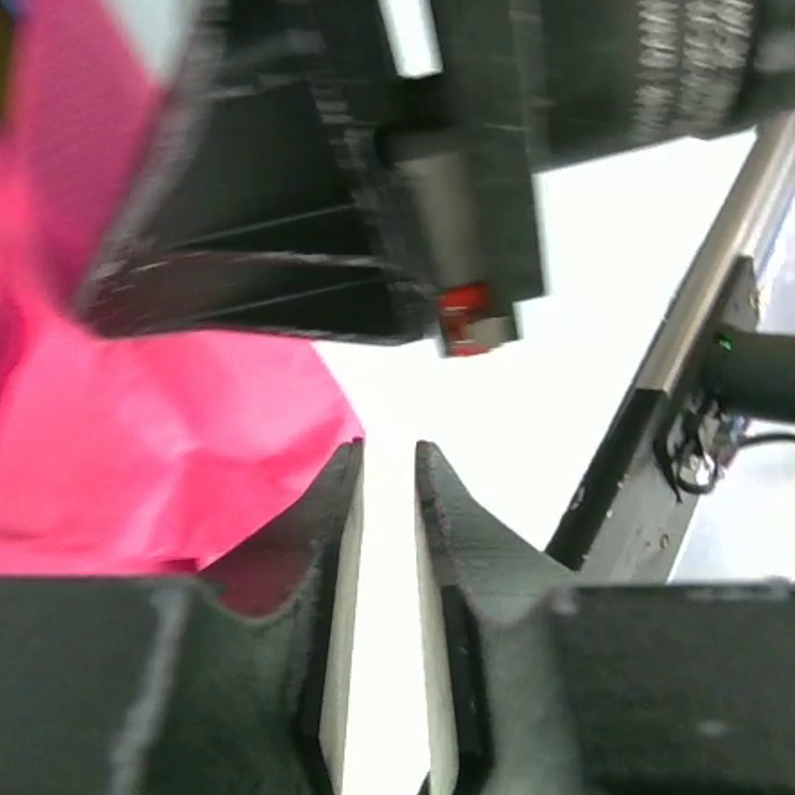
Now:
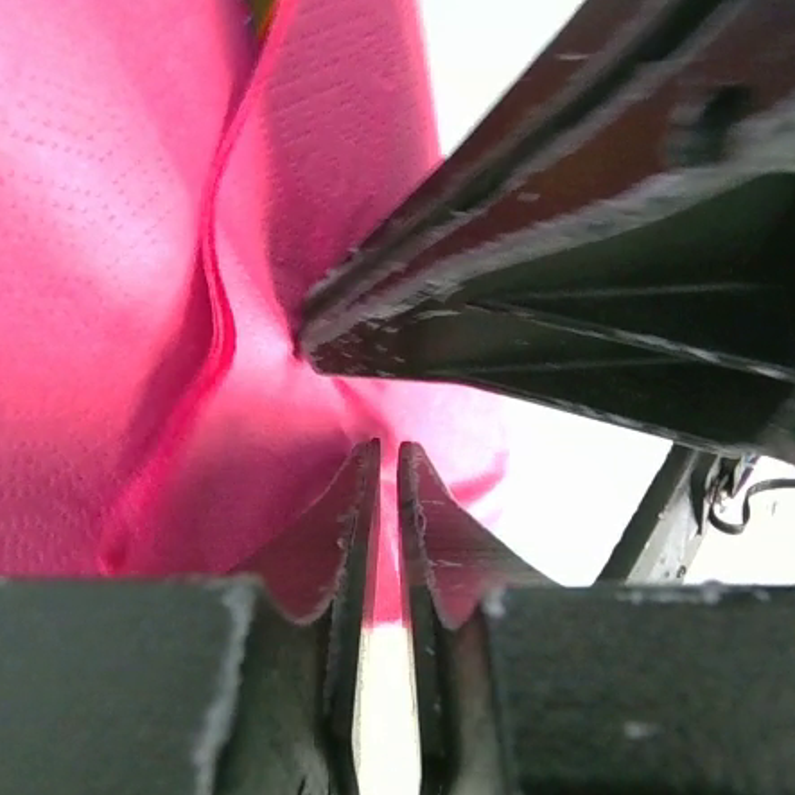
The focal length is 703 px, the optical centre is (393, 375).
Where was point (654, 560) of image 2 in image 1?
[627, 531]
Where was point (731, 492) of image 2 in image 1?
[702, 456]
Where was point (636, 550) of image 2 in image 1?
[597, 520]
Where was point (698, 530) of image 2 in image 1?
[678, 498]
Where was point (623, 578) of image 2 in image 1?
[585, 549]
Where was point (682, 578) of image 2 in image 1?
[671, 548]
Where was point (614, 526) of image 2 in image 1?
[553, 497]
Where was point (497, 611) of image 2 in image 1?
on the gripper
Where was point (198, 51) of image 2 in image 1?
out of view
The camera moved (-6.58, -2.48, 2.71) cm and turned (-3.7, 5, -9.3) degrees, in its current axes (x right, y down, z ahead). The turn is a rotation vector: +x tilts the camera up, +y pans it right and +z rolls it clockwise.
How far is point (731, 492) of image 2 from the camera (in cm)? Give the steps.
Match in image 1: (702, 456)
Lens distortion: small
Without the rotation = (702, 456) rotated by (3.7, -5, 9.3) degrees = (617, 451)
Disparity in x = 617 − 731 = -114 px
Pixels from centre = 617 − 393 = 224 px
Depth = (focal length × move right − pixels from centre × move ahead) / disparity = (703 × (-6.58) − 224 × 2.71) / (-114) = (-4625.74 − 607.04) / (-114) = -5232.78 / (-114) = 45.9 cm
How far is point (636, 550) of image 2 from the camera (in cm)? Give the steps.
Match in image 1: (597, 520)
Lens distortion: small
Without the rotation = (597, 520) rotated by (3.7, -5, 9.3) degrees = (509, 496)
Disparity in x = 509 − 636 = -127 px
Pixels from centre = 509 − 393 = 116 px
Depth = (focal length × move right − pixels from centre × move ahead) / disparity = (703 × (-6.58) − 116 × 2.71) / (-127) = (-4625.74 − 314.36) / (-127) = -4940.1 / (-127) = 38.9 cm
